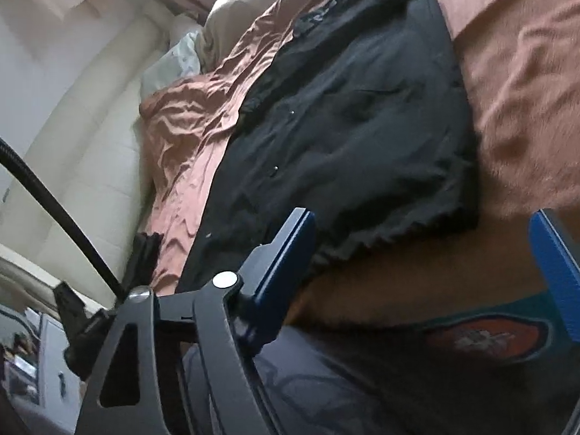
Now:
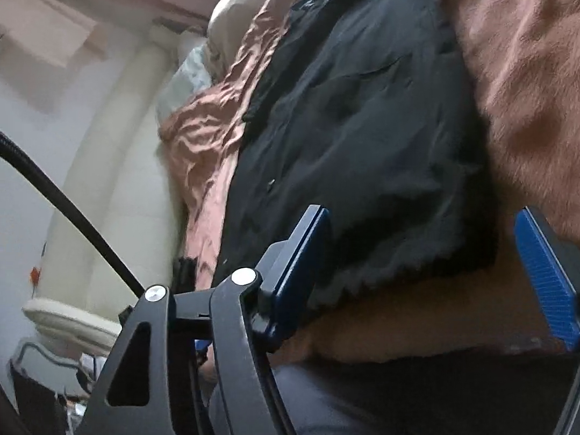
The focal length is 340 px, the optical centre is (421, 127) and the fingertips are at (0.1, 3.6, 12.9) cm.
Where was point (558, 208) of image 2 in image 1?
[521, 196]
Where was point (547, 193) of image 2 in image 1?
[514, 186]
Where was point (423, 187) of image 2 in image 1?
[432, 173]
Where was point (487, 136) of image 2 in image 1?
[479, 146]
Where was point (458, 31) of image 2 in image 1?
[463, 72]
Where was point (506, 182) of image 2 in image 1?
[488, 176]
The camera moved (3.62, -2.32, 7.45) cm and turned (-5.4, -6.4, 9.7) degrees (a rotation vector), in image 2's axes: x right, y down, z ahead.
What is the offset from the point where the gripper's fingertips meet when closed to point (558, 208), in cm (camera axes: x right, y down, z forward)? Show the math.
In image 1: (521, 196)
Lens distortion: significant, but it mostly cancels in the depth
Corrected for the turn = (521, 196) rotated by (5.4, 6.4, -9.7) degrees = (570, 144)
Parallax in y = 144 - 208 = -64 px
Pixels from centre = 144 - 127 = 17 px
Depth = (focal length · move down - pixels from centre · move ahead) / parallax = (340 · (-2.32) - 17 · 7.45) / (-64) = (-788.8 - 126.65) / (-64) = -915.45 / (-64) = 14.3 cm
Right of the camera ≈ 6.2 cm
Down from the camera ≈ 3.7 cm
Offset = (right, down, depth) - fingertips = (6.2, 3.7, 14.3) - (0.1, 3.6, 12.9) = (6.1, 0.1, 1.4) cm
Is that point where the fingertips would close? no
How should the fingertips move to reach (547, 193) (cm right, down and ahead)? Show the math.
In image 1: (514, 186)
Lens distortion: small
Corrected for the turn = (514, 186) rotated by (5.4, 6.4, -9.7) degrees = (561, 135)
Parallax in y = 135 - 193 = -58 px
Pixels from centre = 135 - 127 = 8 px
Depth = (focal length · move down - pixels from centre · move ahead) / parallax = (340 · (-2.32) - 8 · 7.45) / (-58) = (-788.8 - 59.6) / (-58) = -848.4 / (-58) = 14.6 cm
Right of the camera ≈ 5.8 cm
Down from the camera ≈ 3.0 cm
Offset = (right, down, depth) - fingertips = (5.8, 3.0, 14.6) - (0.1, 3.6, 12.9) = (5.7, -0.6, 1.7) cm
Is that point where the fingertips would close? no
